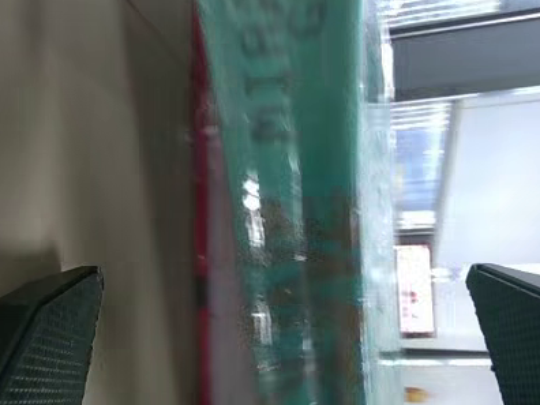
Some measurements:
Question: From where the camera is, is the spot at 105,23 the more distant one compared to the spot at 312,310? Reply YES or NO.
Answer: YES

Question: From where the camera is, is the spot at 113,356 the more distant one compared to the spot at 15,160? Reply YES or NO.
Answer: YES

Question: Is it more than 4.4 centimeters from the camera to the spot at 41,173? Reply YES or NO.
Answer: YES

